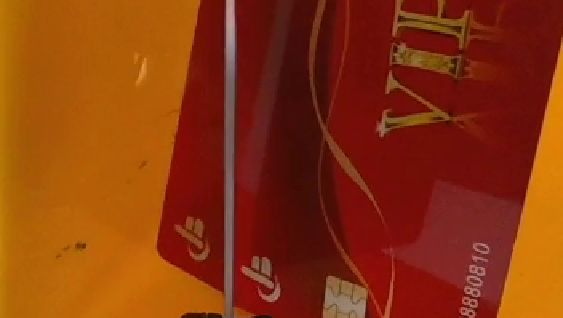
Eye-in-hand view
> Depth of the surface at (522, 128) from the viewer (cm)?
11 centimetres
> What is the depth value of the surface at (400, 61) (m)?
0.11 metres
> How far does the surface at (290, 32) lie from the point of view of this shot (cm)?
12 centimetres
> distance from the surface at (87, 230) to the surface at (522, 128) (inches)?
3 inches
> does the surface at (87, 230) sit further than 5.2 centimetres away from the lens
yes
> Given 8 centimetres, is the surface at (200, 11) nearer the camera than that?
no
